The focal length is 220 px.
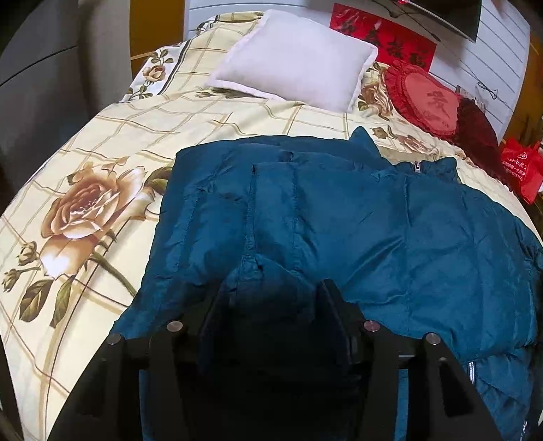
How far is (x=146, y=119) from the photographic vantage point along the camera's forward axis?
1.103 feet

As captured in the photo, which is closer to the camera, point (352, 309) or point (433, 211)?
point (352, 309)

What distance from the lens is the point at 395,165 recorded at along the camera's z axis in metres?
0.26

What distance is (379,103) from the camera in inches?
25.27

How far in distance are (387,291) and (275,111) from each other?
0.39 metres

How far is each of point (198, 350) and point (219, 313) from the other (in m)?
0.03

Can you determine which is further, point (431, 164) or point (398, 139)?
point (398, 139)

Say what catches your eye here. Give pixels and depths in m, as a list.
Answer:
- white pillow (296,59): 0.446 m
- teal puffer jacket (345,221): 0.117 m
- bed cover (98,140): 0.276 m
- red round cushion (426,101): 0.618 m

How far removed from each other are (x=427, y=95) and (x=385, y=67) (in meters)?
0.21

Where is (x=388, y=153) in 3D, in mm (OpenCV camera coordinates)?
(189, -111, 306)

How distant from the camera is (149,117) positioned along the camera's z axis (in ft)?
1.12

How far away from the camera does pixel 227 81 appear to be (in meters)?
0.47

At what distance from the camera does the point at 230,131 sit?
30.0 cm

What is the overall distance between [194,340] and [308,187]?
0.332 feet

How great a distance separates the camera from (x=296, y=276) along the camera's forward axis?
10.9 cm

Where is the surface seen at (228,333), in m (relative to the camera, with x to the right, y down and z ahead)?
(-0.022, 0.059, 0.100)

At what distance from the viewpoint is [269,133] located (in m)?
0.33

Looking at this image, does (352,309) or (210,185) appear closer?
(352,309)
